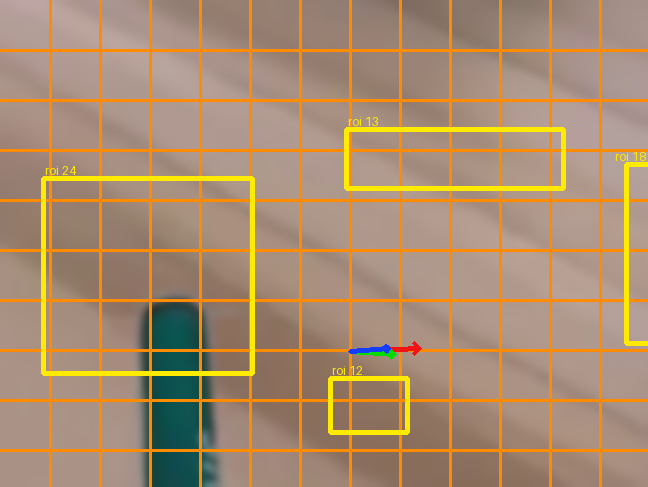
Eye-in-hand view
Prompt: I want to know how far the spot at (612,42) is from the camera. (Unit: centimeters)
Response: 35.9 cm

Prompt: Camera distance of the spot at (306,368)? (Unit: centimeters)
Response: 26.8 cm

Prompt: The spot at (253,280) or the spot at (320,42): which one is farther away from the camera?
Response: The spot at (320,42)

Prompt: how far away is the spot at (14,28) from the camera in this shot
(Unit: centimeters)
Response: 33.9 cm

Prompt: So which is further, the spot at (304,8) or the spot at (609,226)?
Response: The spot at (304,8)

